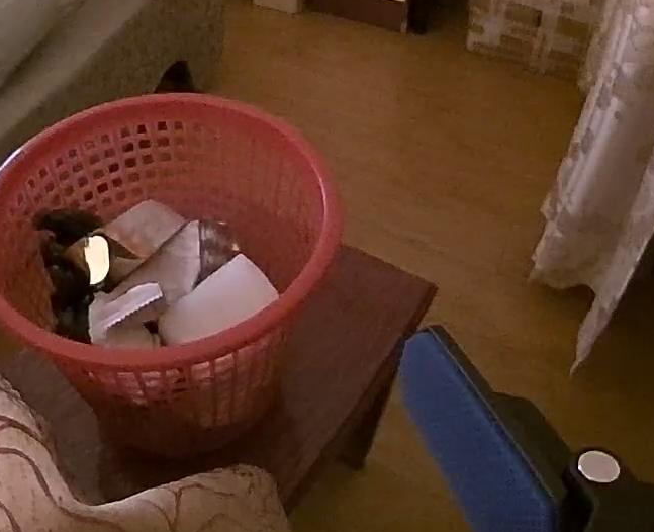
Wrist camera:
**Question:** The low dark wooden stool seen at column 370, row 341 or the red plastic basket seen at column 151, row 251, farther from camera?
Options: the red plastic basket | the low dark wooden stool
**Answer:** the low dark wooden stool

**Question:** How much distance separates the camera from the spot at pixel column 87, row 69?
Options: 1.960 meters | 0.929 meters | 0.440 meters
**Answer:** 0.929 meters

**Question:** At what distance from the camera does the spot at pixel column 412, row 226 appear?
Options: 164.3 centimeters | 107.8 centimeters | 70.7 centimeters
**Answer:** 107.8 centimeters

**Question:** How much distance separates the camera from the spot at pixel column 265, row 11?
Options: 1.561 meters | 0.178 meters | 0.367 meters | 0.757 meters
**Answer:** 1.561 meters

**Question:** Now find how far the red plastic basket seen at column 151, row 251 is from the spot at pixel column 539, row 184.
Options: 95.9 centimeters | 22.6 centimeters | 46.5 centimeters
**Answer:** 95.9 centimeters

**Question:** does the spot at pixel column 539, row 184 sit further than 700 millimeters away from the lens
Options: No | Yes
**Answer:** Yes

